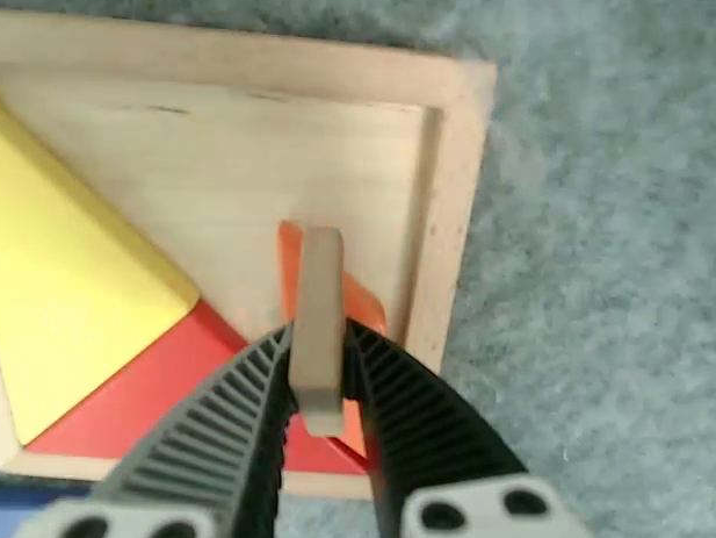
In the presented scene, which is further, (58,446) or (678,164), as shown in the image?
(58,446)

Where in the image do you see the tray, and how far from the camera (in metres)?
[456,214], 0.123 metres

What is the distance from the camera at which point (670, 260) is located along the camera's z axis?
0.128 meters

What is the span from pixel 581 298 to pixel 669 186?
33 millimetres

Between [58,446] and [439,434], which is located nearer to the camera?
[439,434]

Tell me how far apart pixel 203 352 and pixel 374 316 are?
4.5 cm

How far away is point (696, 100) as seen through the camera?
0.368 feet

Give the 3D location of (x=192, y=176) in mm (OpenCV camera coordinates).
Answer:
(-38, -21, 122)

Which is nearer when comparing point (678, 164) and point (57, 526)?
point (57, 526)

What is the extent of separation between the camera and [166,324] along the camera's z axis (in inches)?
5.22

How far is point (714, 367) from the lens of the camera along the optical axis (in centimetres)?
14.2

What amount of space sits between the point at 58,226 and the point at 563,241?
11.9cm

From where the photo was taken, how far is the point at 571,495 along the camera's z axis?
0.535ft

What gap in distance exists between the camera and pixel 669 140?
116 millimetres

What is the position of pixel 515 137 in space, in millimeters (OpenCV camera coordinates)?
(35, -29, 117)

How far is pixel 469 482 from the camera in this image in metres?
0.080

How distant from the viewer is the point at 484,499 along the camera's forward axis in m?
0.073

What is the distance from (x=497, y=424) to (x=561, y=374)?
2.4 centimetres
